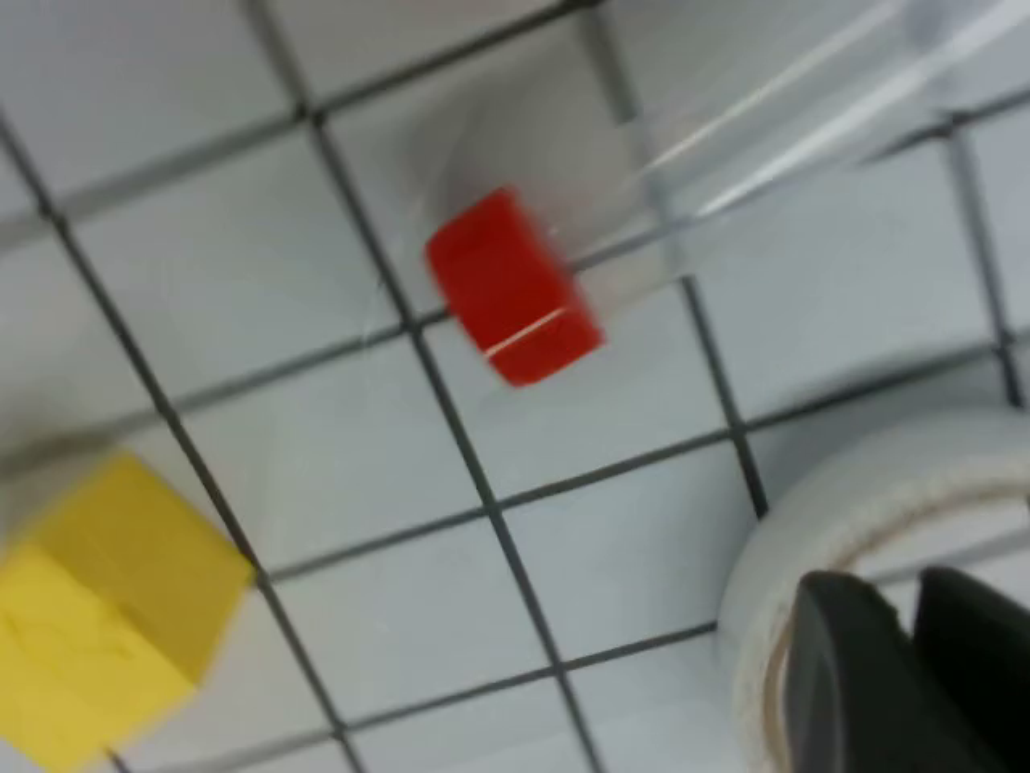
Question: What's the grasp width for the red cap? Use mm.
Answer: About 19 mm

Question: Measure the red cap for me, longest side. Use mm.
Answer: About 30 mm

